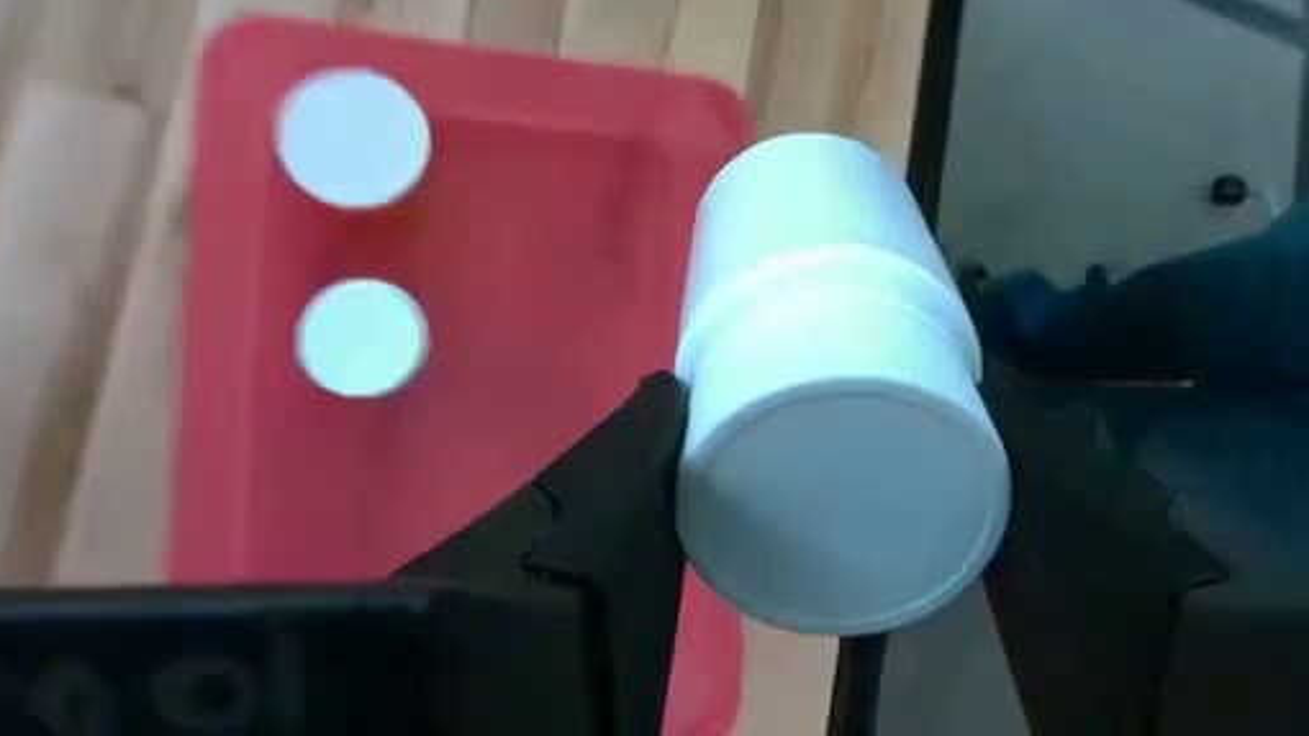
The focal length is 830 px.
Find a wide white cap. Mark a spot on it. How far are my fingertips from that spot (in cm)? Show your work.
Where the fingertips would meet: pixel (840, 427), depth ≈ 11.0 cm
Wide white cap: pixel (355, 134), depth ≈ 27.0 cm
Forward = object depth - fingertip depth = 27.0 - 11.0 = 16.0 cm
Right of the fingertips ≈ -14.3 cm
Down from the fingertips ≈ -6.7 cm
Distance = √(forward² + right² + down²) = √(16.0² + (-14.3)² + (-6.7)²) = 22.5 cm
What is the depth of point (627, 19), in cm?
37.9
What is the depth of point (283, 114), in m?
0.262
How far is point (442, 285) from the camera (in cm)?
34.1
